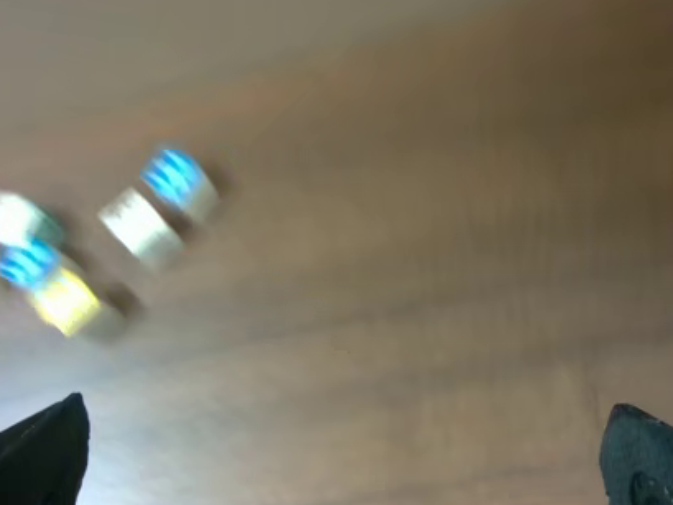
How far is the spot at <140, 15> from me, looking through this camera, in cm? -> It's roughly 38.2 cm from the lens.
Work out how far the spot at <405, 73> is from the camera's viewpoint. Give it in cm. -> It's 41.7 cm away.
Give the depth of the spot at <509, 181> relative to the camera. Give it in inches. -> Estimated at 14.2 in.
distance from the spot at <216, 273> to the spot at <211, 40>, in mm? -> ~186 mm
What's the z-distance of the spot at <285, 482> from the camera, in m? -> Approximately 0.305 m.
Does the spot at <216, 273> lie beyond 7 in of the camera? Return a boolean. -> true
